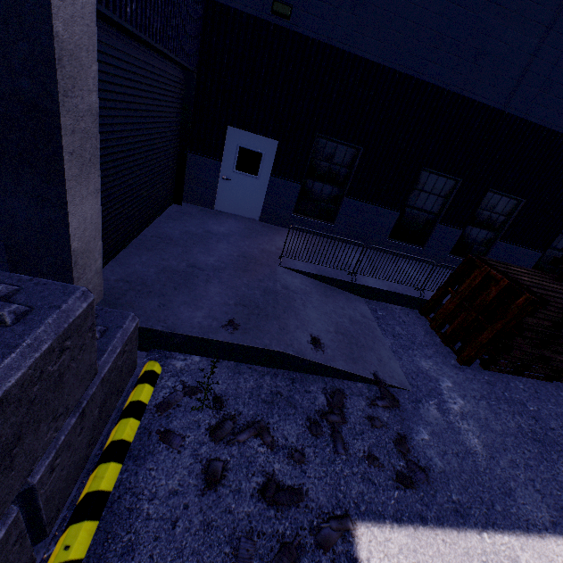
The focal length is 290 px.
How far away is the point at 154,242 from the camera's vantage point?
6301 mm

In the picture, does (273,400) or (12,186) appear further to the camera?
(273,400)

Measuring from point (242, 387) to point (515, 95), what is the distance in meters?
10.6

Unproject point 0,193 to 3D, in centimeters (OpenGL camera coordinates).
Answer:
(-285, 90, -290)

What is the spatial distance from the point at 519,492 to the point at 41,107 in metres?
7.09

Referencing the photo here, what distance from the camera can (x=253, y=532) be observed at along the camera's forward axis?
8.92 ft

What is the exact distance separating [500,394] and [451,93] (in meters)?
7.87

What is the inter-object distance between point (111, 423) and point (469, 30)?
444 inches

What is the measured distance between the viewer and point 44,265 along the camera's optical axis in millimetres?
3317

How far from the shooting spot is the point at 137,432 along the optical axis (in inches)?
126

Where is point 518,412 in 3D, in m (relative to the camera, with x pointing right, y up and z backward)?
(4.42, -2.44, -5.31)

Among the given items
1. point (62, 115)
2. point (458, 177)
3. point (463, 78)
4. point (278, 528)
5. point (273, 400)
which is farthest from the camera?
point (458, 177)

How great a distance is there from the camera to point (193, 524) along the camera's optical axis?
8.69 feet

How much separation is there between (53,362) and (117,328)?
142cm

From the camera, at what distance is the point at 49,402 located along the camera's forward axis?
6.31 feet

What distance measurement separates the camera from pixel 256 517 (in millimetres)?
2821

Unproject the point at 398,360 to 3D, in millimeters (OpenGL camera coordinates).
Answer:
(2330, -1568, -5689)

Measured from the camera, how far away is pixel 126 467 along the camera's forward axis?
288cm

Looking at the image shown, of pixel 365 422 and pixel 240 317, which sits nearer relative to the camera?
pixel 365 422

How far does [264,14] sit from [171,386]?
8.59m

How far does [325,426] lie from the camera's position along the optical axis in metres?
3.93

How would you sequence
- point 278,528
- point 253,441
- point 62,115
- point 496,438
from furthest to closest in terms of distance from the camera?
point 496,438 → point 253,441 → point 278,528 → point 62,115

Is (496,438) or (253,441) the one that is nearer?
(253,441)
